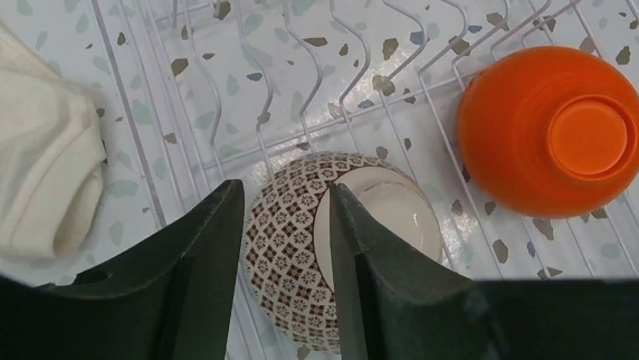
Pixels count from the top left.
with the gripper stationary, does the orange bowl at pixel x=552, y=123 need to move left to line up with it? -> Yes
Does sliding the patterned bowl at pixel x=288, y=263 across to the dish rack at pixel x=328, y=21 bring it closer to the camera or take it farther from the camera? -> Farther
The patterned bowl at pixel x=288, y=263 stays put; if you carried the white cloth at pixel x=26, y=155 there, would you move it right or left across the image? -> Right
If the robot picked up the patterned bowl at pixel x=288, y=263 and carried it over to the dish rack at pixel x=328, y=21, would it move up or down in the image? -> Up
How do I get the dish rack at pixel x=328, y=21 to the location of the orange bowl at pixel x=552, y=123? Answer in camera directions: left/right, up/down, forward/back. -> Right: 117 mm, then down: 78 mm, then back: 103 mm
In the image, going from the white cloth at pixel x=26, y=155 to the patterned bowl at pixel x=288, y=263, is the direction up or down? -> Down
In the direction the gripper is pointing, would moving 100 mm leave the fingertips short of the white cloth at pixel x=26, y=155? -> No
